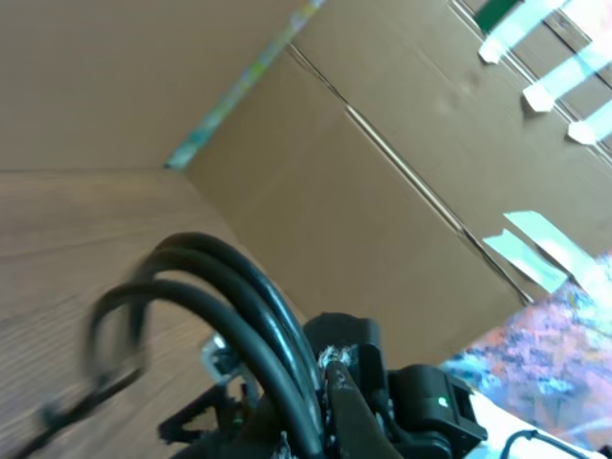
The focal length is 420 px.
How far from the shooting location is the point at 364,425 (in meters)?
0.063

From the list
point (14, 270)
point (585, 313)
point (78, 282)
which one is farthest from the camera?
point (585, 313)

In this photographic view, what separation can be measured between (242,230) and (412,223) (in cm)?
43.8

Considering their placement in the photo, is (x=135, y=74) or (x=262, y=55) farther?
(x=262, y=55)

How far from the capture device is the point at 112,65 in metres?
0.681

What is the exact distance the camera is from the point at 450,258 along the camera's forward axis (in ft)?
2.991

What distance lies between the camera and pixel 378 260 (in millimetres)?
971

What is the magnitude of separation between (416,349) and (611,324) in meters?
0.409

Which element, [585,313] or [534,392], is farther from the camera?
[534,392]

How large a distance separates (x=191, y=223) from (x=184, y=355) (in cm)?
37.1

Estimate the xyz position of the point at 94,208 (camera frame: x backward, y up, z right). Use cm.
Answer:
(-79.3, 4.0, -39.8)

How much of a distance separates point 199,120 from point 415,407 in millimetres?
866

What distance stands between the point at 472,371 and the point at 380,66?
729 mm

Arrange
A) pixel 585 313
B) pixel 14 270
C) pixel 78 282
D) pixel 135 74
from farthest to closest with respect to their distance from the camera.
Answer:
pixel 585 313
pixel 135 74
pixel 78 282
pixel 14 270

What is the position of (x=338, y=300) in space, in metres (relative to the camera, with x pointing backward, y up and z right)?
(-1.025, -0.175, 0.081)

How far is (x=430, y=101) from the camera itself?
2.885 feet

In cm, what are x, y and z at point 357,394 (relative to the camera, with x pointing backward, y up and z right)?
(-7.3, -2.9, 0.9)

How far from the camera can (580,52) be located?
30.26 inches

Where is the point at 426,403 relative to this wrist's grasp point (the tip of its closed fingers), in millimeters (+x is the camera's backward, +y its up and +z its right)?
(-256, -116, 101)

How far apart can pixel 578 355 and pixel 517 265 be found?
0.782 ft

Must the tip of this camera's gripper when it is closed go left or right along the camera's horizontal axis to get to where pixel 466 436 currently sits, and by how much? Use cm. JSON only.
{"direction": "right", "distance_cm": 13.2}

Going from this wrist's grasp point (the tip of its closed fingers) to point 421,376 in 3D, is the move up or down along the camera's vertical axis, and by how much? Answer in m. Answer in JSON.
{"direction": "down", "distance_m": 0.103}

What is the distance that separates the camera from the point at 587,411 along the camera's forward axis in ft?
2.895

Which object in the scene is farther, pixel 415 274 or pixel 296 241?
pixel 296 241

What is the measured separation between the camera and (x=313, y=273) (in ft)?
3.407

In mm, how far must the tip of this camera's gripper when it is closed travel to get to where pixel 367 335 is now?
263

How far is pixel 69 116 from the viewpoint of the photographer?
27.82 inches
